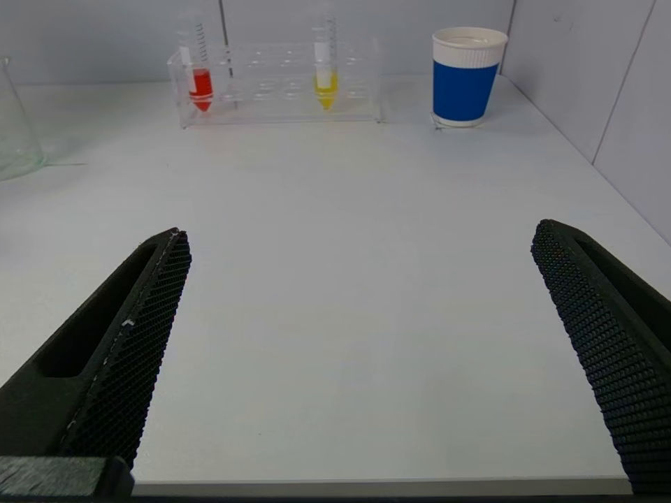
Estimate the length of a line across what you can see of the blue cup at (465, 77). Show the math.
Physical size ≈ 6.4 cm
Edge pixels: (433, 77), (495, 77)
Size in the image = 495 - 433 = 62 px
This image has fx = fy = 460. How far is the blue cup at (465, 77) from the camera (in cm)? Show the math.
Depth = focal length × physical size / size in the image = 460 × 6.4 / 62 = 47.5 cm
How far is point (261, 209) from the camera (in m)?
0.391
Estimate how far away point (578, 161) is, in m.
0.445
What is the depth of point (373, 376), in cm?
25.3
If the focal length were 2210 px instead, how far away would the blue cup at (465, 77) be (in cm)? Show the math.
Depth = focal length × physical size / size in the image = 2210 × 6.4 / 62 = 228.1 cm
